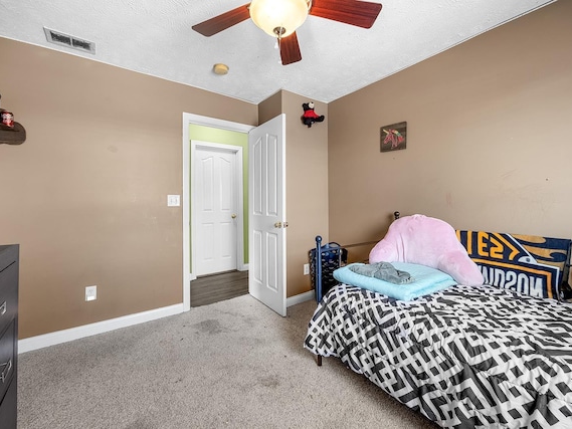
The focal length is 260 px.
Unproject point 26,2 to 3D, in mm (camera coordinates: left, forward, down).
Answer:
(1617, 1603, -1323)

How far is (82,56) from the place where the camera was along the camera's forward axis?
2.19 metres

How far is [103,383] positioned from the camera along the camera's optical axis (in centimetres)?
165

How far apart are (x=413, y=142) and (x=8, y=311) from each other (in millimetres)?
2828

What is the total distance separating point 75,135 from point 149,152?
0.56 m

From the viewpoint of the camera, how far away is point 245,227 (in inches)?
178

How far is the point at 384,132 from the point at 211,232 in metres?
2.99

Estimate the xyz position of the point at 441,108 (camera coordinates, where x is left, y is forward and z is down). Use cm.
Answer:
(-130, 212, -89)

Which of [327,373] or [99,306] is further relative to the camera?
[99,306]

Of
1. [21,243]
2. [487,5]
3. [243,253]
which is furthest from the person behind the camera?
[243,253]

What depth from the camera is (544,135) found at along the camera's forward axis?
1.64 m

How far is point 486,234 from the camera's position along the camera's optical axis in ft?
6.03

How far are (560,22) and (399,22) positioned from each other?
94 centimetres

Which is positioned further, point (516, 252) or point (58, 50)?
point (58, 50)

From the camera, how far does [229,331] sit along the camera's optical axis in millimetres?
2315

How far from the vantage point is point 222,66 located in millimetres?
2309

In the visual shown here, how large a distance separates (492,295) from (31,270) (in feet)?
10.8

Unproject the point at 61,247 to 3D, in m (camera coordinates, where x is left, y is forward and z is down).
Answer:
(1.87, 2.14, 0.28)

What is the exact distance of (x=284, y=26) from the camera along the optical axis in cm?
124

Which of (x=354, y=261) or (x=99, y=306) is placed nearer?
(x=99, y=306)

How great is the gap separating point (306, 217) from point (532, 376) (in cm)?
224

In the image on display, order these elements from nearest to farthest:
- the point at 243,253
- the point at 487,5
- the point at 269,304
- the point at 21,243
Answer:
the point at 487,5 → the point at 21,243 → the point at 269,304 → the point at 243,253

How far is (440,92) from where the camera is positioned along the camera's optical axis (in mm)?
2125
